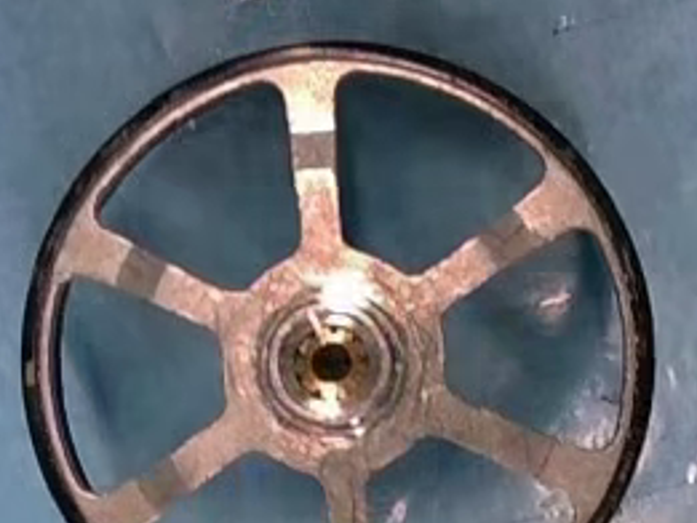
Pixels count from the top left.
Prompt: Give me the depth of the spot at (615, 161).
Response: 0.149 m.

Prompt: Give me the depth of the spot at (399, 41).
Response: 0.146 m.

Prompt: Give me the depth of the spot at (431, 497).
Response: 0.165 m.

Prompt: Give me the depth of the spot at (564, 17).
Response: 0.144 m.

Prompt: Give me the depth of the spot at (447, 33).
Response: 0.146 m.

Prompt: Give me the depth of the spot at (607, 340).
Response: 0.155 m.

